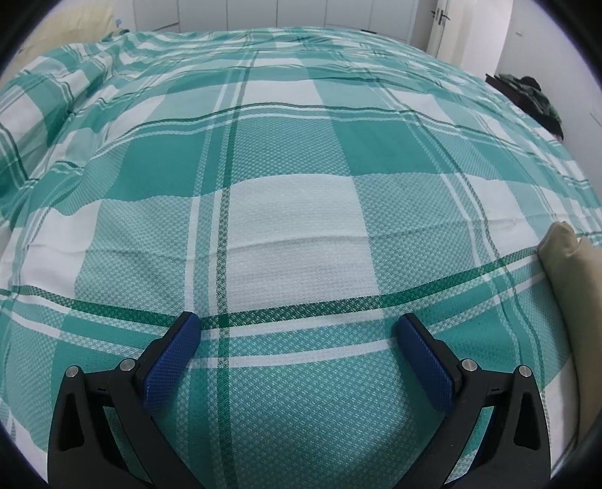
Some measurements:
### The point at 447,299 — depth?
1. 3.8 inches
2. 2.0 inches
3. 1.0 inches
1.

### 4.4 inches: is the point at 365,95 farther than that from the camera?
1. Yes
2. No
1.

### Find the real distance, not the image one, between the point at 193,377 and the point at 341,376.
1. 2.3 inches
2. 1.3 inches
1.

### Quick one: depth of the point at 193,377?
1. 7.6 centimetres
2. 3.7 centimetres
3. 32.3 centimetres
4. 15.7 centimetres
1.

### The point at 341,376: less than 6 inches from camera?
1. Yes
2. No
1.

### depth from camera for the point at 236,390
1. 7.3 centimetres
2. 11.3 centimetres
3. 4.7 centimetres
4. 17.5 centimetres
1.

